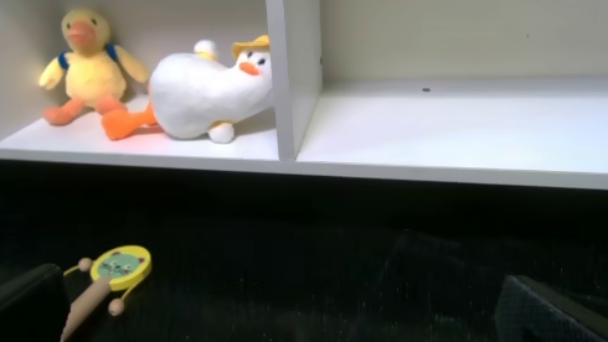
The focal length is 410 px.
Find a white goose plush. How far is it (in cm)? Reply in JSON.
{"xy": [209, 96], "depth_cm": 34.3}
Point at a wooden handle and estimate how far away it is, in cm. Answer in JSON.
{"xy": [82, 307], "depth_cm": 30.1}
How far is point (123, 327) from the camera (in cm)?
29.9
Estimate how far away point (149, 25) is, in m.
0.479
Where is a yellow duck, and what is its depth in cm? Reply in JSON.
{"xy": [96, 84], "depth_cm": 44.9}
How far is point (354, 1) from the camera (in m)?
0.444
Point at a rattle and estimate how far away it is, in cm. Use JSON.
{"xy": [120, 267], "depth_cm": 34.0}
